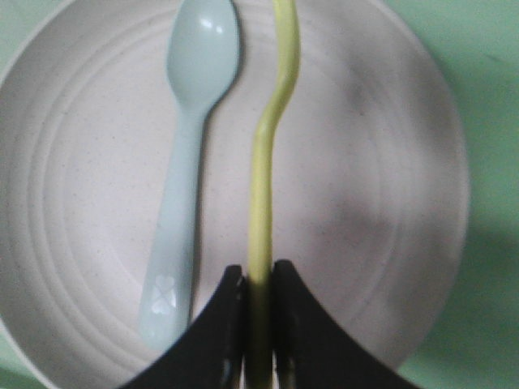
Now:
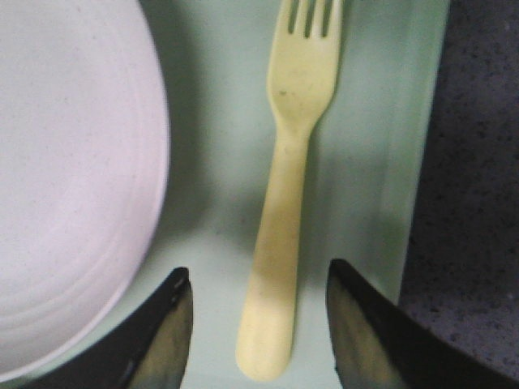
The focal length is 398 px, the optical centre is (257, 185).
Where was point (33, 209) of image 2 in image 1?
hidden
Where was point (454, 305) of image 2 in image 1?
out of view
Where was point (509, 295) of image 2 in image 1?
out of view
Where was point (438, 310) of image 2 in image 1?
out of view
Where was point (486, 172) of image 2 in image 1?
out of view
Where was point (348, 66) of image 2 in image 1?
out of view
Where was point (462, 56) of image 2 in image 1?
out of view
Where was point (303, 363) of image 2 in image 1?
out of view
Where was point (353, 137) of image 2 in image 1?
out of view
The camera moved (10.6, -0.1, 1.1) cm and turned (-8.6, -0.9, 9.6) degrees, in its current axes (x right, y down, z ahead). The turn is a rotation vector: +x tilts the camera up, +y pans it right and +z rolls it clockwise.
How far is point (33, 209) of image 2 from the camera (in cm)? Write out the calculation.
Same point in image 1: hidden, so can't triangulate
Estimated depth ~ 16.4 cm
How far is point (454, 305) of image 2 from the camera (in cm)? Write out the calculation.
Same point in image 1: out of view, so can't triangulate
Estimated depth ~ 15.7 cm
